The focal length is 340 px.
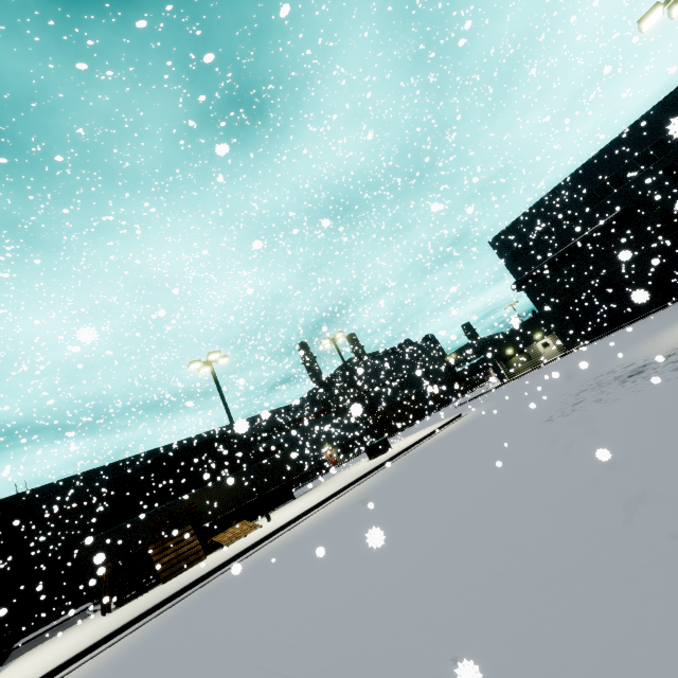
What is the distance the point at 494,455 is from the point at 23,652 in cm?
2646

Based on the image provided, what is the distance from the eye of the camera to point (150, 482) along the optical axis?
29.0 metres

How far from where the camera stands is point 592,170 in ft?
107

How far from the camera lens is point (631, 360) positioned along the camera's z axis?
11984mm

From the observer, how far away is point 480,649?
2607 millimetres

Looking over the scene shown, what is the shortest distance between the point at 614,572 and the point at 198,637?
7080mm

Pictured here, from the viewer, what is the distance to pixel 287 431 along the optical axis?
48781mm

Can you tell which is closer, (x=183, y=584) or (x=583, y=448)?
(x=583, y=448)

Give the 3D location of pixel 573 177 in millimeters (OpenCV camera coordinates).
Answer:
(23340, -16069, 33719)

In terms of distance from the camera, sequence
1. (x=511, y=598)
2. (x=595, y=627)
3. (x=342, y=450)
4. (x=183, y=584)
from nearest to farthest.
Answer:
1. (x=595, y=627)
2. (x=511, y=598)
3. (x=183, y=584)
4. (x=342, y=450)

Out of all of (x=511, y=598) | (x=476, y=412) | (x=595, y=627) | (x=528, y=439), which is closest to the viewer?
(x=595, y=627)

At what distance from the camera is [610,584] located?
8.51ft

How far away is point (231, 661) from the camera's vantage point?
4613 millimetres

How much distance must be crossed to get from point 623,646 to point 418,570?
2.70m

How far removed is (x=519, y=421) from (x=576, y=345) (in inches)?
1193

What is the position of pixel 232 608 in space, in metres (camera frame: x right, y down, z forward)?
(-2.20, 5.58, 7.02)

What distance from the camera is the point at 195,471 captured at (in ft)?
95.5

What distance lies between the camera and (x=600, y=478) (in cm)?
439

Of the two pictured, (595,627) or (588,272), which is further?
(588,272)

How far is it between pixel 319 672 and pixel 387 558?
2245mm

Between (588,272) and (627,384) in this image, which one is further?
(588,272)

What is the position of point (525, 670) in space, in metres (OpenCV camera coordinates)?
(1.24, 2.19, 2.24)

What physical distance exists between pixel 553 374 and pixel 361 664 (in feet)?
18.2
